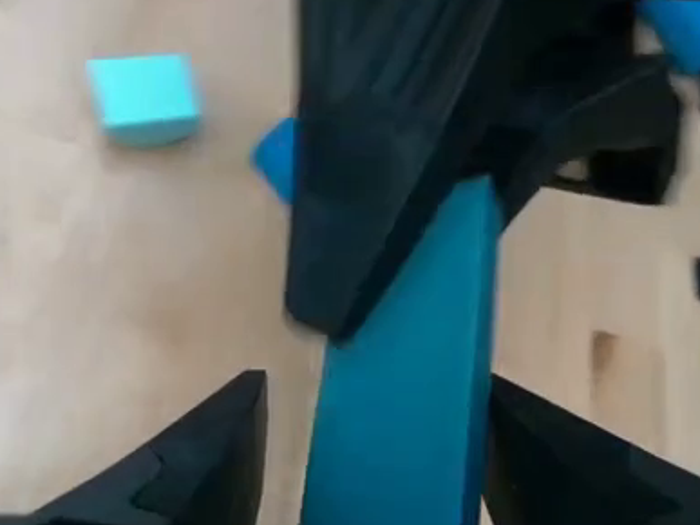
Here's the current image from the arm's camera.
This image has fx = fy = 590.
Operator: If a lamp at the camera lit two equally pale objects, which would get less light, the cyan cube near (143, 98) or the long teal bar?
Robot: the cyan cube
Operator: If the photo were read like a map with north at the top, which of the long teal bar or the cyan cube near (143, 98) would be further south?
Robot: the long teal bar
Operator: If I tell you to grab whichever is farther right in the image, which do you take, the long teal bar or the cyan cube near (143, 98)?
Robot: the long teal bar
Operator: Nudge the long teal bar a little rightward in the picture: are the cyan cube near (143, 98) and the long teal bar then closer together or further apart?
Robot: further apart
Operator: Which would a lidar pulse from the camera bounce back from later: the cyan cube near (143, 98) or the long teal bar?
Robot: the cyan cube
